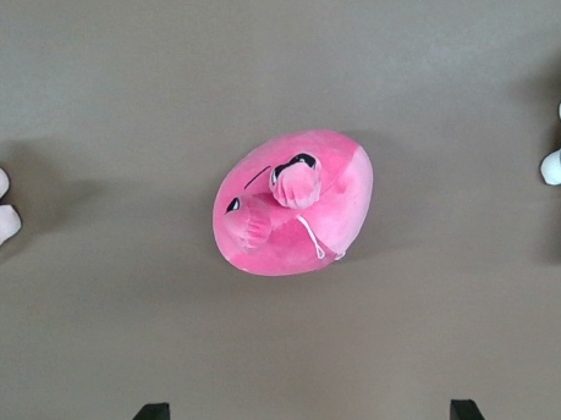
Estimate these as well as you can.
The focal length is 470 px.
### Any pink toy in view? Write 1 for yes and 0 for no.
1

